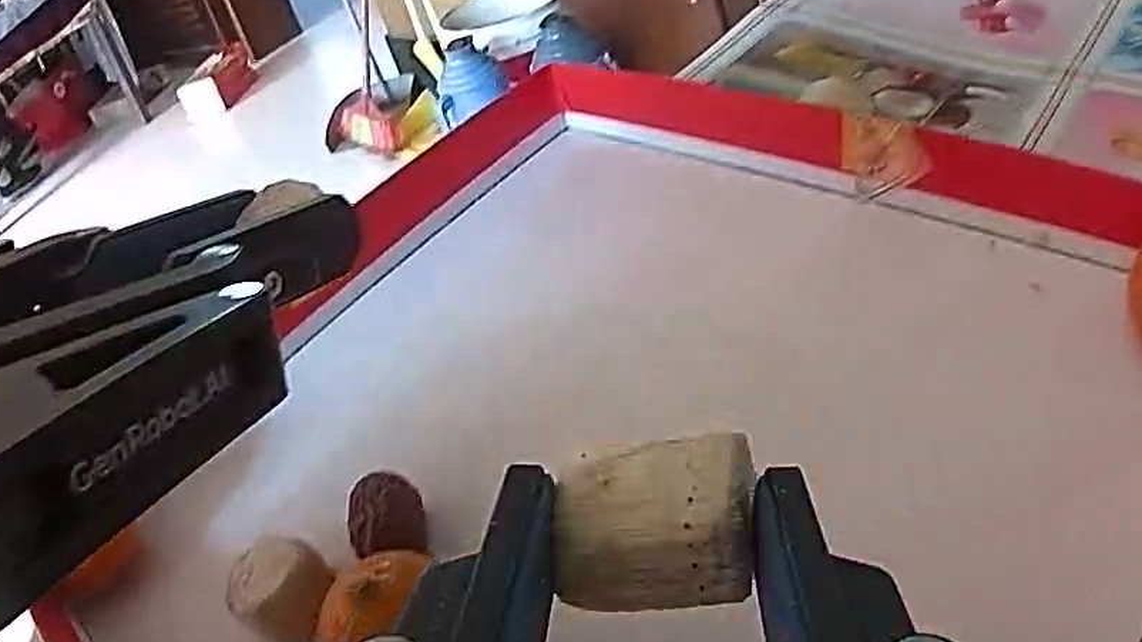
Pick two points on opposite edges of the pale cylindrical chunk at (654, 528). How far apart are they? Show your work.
Real span ~ 2.3 cm
Edges: (651, 444), (657, 608)
Span in the image = sqrt((657 - 651)**2 + (608 - 444)**2) = 164 px
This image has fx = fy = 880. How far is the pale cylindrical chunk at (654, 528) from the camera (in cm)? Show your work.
Depth = focal length * real span / span in the image = 880 * 2.3 / 164 = 12.3 cm
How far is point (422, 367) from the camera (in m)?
0.252
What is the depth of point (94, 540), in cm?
8.7
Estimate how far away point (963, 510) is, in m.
0.180
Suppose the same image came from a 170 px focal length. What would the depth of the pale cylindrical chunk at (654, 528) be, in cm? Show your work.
Depth = focal length * real span / span in the image = 170 * 2.3 / 164 = 2.4 cm
